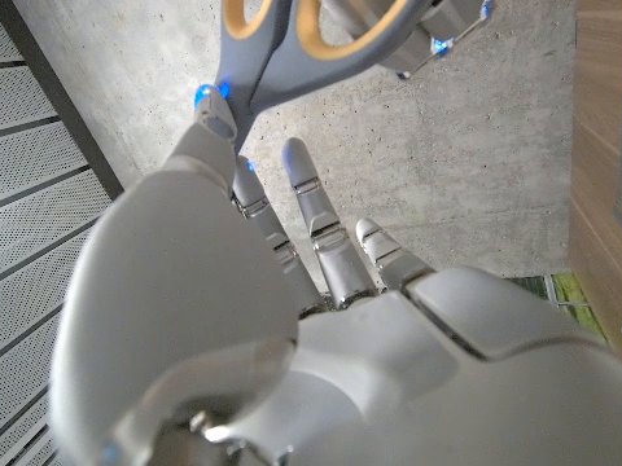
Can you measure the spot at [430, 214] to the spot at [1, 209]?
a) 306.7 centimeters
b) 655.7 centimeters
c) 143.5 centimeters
c

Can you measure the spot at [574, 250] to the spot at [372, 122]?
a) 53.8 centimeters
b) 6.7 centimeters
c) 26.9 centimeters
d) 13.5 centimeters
a

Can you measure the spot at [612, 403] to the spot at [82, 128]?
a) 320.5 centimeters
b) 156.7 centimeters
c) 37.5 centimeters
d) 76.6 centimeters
b

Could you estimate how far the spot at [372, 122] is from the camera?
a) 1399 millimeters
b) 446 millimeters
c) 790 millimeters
c

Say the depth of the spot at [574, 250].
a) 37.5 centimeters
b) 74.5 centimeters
b

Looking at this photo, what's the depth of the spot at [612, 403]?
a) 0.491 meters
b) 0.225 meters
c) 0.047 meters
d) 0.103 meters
c

